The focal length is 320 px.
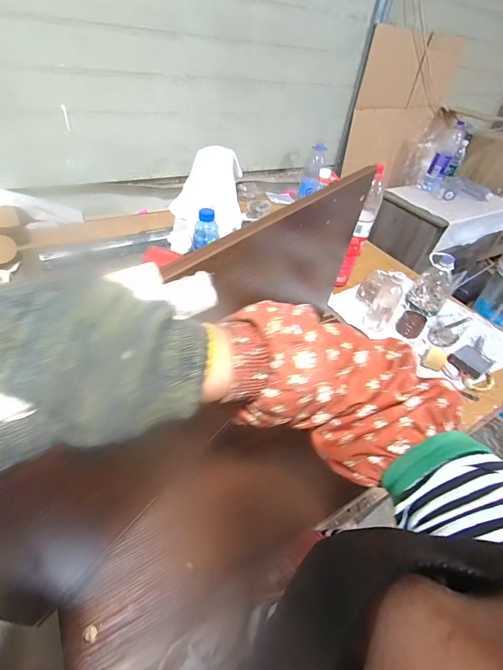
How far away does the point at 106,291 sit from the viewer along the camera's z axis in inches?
7.36

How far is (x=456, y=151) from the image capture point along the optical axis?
5.503ft

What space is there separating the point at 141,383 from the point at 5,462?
0.071 meters

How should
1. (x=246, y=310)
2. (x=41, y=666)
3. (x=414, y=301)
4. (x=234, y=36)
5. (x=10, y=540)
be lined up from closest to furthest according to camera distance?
1. (x=246, y=310)
2. (x=41, y=666)
3. (x=10, y=540)
4. (x=414, y=301)
5. (x=234, y=36)

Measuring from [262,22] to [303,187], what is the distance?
1.830 ft

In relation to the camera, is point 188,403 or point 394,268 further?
point 394,268

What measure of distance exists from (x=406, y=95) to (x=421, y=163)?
373mm

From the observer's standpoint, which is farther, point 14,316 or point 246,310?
point 246,310

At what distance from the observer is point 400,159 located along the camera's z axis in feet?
5.608

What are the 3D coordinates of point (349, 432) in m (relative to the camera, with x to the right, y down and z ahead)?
(0.082, 0.081, 0.264)

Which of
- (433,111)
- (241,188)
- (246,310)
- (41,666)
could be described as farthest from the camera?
(433,111)

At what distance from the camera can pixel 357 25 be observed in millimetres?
1223

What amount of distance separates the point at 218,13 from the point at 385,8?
2.583 ft

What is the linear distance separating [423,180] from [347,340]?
1914mm

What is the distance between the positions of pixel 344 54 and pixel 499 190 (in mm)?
1529

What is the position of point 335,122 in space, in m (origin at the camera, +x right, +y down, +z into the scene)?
(0.376, -0.959, 1.427)

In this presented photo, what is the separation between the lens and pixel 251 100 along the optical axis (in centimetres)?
119.4

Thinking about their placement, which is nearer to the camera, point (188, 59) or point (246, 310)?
point (246, 310)

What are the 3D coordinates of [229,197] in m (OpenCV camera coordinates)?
(-0.062, -0.387, 0.889)

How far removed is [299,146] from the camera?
55.95 inches

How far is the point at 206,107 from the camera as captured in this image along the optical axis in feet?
3.816

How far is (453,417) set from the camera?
24.2cm

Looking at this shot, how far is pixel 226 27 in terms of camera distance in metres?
1.008
